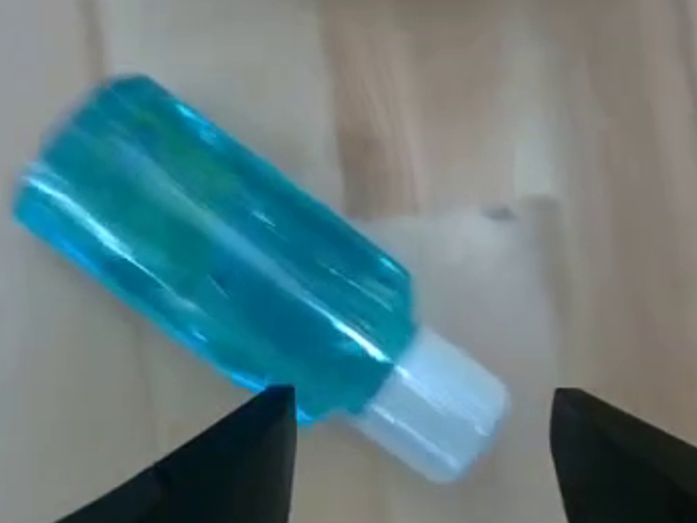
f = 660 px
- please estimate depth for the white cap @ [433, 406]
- About 11.6 centimeters.
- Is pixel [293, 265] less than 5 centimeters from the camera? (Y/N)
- N.
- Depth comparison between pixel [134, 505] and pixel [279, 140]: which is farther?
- Pixel [279, 140].
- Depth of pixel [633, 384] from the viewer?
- About 13.2 centimeters.
